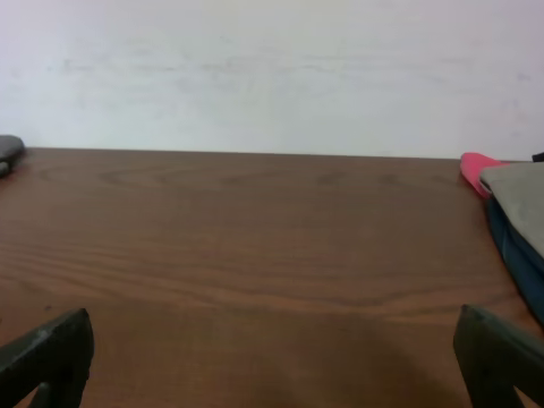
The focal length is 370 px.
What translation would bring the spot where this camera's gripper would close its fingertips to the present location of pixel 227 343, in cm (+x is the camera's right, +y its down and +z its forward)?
(-3.6, 7.8, 20.2)

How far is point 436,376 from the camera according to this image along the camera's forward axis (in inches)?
10.39

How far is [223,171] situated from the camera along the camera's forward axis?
561 mm

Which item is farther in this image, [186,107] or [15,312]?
[186,107]

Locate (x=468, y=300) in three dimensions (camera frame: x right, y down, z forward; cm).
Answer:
(17.5, 8.6, 32.5)

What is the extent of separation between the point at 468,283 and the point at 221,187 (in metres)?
0.325

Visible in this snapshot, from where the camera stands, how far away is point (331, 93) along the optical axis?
53.3 centimetres

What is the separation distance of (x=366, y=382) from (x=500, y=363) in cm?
21.5

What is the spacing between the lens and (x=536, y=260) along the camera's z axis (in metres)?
0.339

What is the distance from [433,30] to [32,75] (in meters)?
0.605

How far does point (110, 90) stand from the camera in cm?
57.6

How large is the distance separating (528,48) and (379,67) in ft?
0.651

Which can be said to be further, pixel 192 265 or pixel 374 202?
pixel 374 202

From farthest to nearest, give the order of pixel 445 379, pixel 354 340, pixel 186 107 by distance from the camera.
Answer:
pixel 186 107 > pixel 354 340 > pixel 445 379

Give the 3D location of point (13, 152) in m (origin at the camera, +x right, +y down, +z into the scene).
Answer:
(-0.447, -0.089, 0.627)

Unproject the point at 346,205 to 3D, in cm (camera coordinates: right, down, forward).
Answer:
(9.4, 0.2, 46.9)

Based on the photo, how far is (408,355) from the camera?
0.281 meters

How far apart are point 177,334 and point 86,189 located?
317 millimetres

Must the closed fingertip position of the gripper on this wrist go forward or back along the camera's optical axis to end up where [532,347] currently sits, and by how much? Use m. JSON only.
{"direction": "back", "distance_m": 0.027}

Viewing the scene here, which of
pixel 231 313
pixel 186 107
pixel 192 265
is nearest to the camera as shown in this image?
pixel 231 313

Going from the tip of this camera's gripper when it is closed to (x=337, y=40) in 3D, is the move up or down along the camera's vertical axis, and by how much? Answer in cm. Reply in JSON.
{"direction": "up", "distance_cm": 25.5}

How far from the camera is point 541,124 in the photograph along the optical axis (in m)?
0.537

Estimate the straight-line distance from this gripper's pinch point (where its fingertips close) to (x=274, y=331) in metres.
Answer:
0.222

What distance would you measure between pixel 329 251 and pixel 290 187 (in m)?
0.144

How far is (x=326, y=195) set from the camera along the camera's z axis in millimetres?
492

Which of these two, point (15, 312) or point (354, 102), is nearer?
point (15, 312)

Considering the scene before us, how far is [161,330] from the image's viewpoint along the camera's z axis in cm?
31.0
